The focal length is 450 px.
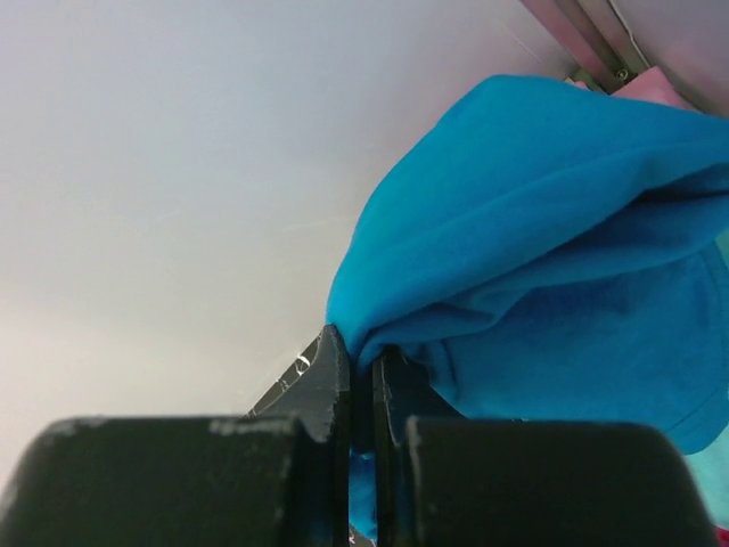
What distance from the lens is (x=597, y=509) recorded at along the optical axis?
1.17 inches

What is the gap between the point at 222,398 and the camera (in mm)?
544

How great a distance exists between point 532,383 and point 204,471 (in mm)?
151

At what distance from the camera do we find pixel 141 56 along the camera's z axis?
18.7 cm

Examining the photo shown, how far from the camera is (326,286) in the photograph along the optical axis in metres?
0.442

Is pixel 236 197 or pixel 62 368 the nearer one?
pixel 236 197

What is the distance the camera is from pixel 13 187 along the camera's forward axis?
8.05 inches

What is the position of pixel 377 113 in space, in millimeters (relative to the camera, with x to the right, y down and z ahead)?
(5, -105, 283)

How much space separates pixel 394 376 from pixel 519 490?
0.224 feet

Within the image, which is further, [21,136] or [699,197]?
[21,136]

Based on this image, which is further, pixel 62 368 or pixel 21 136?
pixel 62 368

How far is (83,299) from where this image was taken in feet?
0.940

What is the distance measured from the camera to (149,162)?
0.230 metres

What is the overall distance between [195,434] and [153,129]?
222mm

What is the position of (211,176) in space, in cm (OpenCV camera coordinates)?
(-9.1, -5.9, 25.8)

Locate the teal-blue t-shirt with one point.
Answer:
(547, 252)

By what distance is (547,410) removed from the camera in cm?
16.5

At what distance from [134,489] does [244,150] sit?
0.248 metres
